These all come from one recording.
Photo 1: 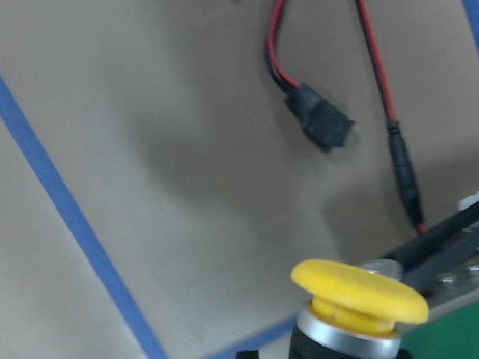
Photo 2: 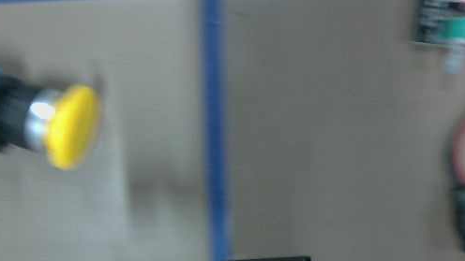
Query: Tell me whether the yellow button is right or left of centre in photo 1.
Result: right
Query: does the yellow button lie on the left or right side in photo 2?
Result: left
